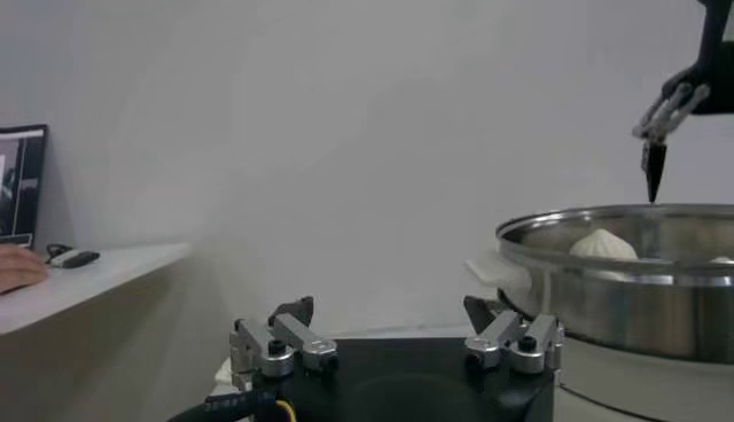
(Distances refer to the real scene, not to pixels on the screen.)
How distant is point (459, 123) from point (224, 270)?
0.501 metres

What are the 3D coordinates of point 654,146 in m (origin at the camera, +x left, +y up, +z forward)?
(-0.261, 0.063, 0.343)

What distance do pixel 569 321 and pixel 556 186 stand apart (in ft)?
1.334

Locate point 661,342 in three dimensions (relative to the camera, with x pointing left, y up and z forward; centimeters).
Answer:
(-20.9, -9.2, 26.8)

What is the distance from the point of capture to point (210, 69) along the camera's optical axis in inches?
25.77

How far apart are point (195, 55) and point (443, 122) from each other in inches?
17.60

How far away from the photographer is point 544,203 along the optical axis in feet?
2.173

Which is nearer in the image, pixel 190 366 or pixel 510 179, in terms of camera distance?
pixel 510 179

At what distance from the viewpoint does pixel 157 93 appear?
66.3 centimetres

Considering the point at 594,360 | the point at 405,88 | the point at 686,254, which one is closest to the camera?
the point at 594,360

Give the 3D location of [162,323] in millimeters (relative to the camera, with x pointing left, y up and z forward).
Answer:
(399, -209, 717)

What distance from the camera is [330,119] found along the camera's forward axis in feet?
2.155

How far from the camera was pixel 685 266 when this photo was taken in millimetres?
258

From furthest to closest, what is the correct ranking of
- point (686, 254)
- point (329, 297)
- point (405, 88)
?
point (329, 297) > point (405, 88) > point (686, 254)

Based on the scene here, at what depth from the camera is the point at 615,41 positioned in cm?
62.1

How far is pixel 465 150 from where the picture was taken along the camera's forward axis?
65.5 centimetres

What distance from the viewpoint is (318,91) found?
0.652 metres

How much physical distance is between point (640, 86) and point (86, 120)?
0.972 m

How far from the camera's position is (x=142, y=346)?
0.724 meters

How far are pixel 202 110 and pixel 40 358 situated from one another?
587 millimetres

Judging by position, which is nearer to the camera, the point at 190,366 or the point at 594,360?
the point at 594,360

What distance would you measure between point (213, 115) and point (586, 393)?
26.13 inches

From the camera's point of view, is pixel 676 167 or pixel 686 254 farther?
pixel 676 167
